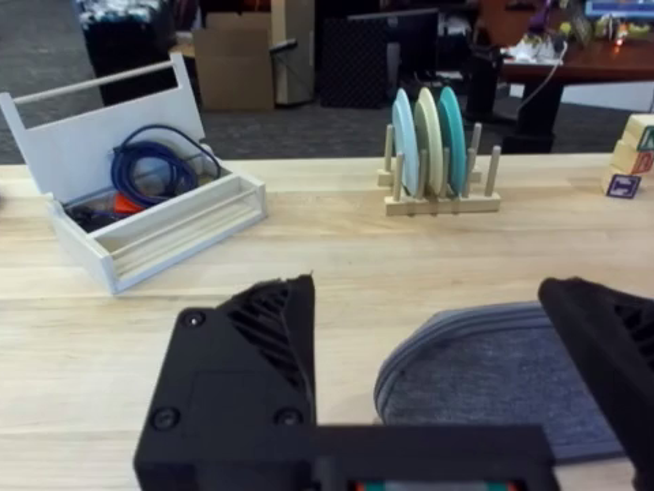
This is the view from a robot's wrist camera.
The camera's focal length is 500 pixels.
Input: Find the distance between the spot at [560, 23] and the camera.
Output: 150.6cm
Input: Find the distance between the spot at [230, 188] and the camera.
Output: 53.1cm
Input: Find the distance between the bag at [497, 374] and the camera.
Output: 28.2cm
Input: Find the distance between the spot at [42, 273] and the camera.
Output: 46.6cm
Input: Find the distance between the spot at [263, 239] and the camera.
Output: 51.2cm
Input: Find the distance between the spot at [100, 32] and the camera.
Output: 282.6cm
